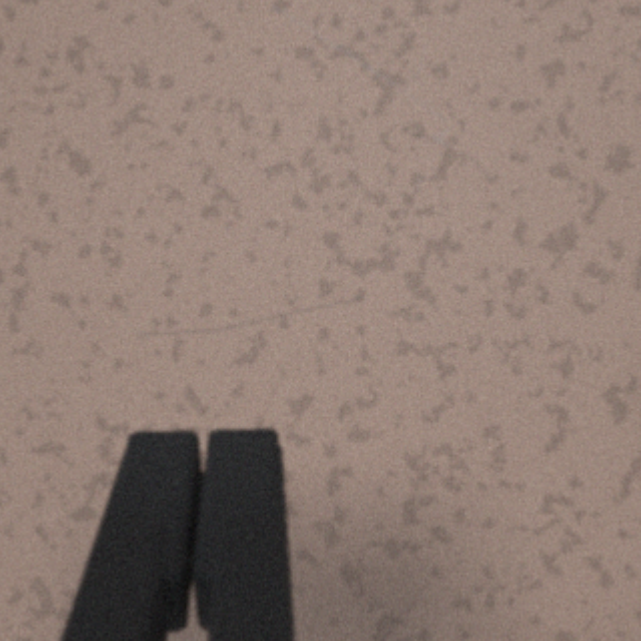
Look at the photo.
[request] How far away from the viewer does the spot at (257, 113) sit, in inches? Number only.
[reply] 6.1
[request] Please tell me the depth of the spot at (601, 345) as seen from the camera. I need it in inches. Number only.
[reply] 6.0
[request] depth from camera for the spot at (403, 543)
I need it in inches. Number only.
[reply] 6.1
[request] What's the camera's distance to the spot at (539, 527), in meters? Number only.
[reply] 0.154
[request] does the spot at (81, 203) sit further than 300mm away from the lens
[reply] no
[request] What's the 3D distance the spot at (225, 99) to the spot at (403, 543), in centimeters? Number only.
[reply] 9.2
